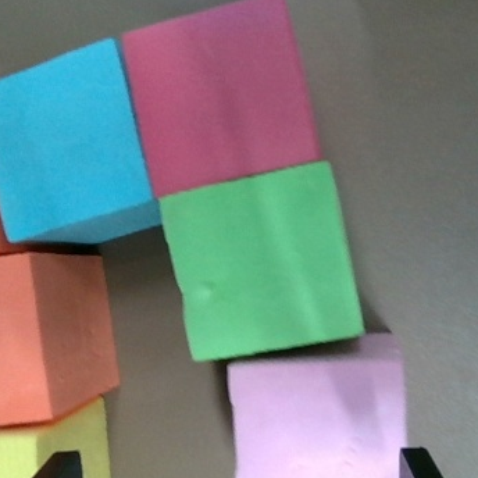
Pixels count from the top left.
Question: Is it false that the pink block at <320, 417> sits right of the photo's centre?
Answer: no

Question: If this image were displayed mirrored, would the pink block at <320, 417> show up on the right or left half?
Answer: left

